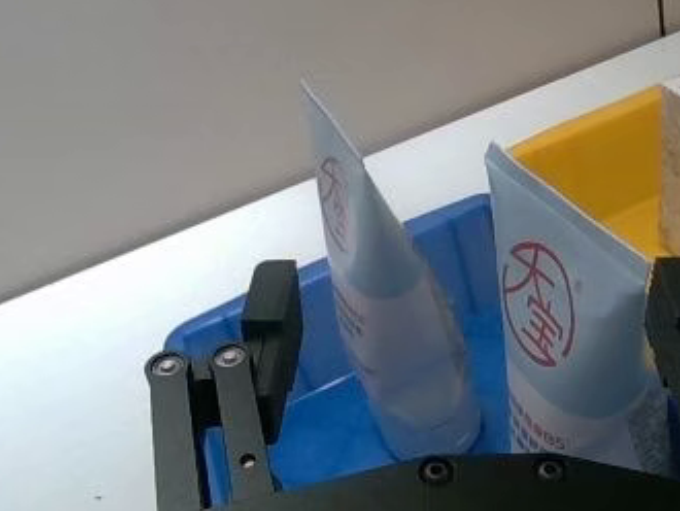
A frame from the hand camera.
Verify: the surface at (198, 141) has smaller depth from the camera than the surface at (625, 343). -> No.
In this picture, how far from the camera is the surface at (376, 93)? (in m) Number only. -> 0.574
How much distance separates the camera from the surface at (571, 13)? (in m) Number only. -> 0.603
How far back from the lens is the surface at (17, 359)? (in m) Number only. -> 0.501
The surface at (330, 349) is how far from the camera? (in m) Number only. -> 0.420
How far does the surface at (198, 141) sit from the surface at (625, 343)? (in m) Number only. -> 0.386
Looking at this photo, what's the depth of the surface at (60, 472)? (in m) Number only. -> 0.429
